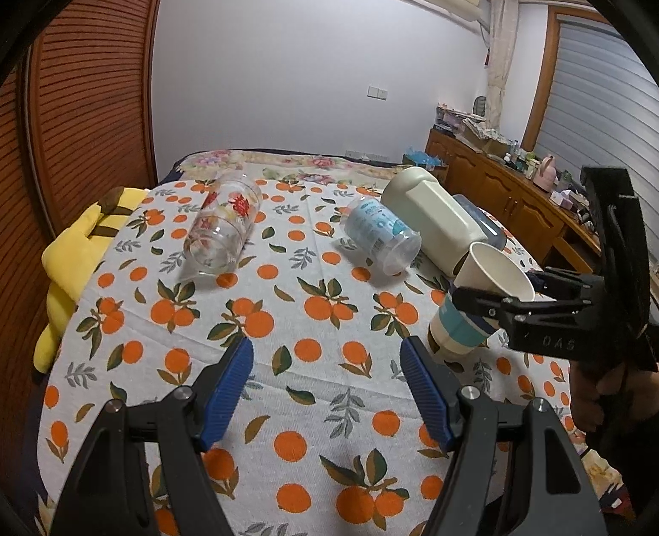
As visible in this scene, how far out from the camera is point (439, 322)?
8.13 inches

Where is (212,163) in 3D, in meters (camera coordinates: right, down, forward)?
(-0.549, -0.494, 1.070)

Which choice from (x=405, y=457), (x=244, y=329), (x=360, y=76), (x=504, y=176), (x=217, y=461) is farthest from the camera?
(x=360, y=76)

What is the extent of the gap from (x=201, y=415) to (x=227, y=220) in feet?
0.609

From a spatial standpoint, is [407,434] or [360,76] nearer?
[407,434]

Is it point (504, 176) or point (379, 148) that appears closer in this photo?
point (504, 176)

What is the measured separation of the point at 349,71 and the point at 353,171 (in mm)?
1113

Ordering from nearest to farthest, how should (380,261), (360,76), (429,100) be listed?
(380,261) < (360,76) < (429,100)

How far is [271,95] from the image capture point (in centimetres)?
167.4

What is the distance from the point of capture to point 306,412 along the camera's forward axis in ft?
0.509

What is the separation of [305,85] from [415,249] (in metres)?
1.998

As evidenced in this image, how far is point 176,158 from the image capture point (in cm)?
181.5

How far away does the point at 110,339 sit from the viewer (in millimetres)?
154

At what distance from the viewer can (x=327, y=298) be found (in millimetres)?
238

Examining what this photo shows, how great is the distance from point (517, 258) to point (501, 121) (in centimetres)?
210.8

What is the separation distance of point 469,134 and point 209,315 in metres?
2.088

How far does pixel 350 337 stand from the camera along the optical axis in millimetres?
210

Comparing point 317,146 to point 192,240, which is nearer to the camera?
point 192,240

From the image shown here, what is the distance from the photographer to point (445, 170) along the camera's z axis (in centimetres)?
185.7

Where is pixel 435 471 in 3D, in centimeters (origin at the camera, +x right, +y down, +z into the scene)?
(7.4, 14.0, 12.9)

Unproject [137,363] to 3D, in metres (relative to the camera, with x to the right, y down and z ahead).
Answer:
(-0.146, 0.072, 0.149)

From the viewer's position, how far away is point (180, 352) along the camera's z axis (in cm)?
16.7

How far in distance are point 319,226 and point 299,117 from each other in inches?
75.76
